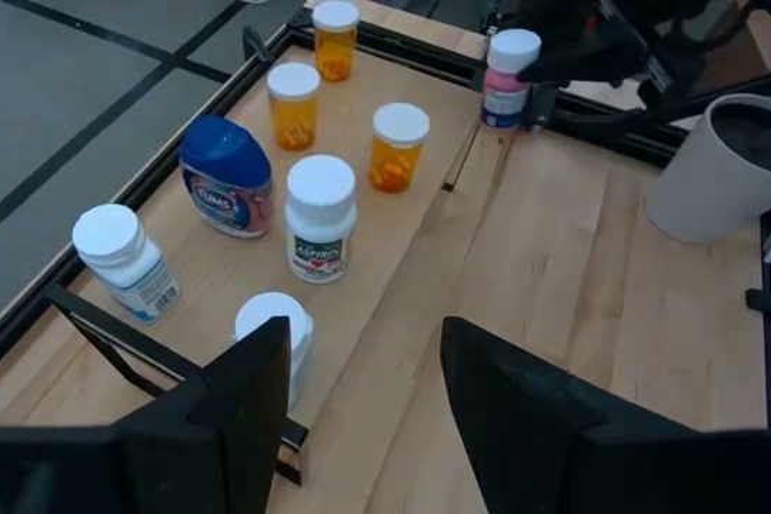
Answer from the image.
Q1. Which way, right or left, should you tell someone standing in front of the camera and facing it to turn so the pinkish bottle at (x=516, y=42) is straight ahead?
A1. left

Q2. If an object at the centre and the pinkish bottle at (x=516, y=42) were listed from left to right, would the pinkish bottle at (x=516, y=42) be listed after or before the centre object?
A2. after

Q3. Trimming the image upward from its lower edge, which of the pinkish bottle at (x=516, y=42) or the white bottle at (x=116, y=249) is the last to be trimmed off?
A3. the pinkish bottle

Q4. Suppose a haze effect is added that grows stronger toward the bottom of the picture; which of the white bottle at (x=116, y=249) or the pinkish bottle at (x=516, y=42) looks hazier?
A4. the white bottle

